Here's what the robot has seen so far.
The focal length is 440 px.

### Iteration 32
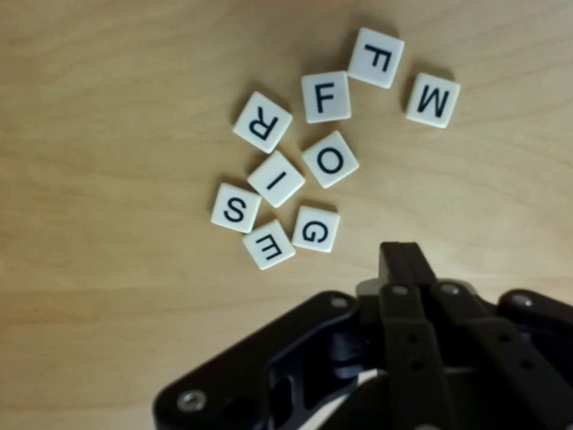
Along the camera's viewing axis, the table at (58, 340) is 22.4 cm out.
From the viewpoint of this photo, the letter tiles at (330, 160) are 18.7 cm away.

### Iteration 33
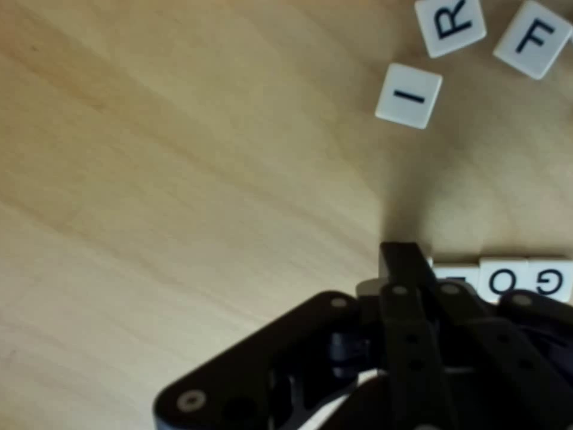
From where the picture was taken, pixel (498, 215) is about 16.2 cm away.
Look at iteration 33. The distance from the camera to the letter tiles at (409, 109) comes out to 14.8 cm.
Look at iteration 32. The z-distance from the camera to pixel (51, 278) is 21.3 cm.
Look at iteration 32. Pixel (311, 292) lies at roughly 21.3 cm from the camera.
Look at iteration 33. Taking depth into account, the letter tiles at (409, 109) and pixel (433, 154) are 2.0 cm apart.
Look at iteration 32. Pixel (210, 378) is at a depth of 9.3 cm.
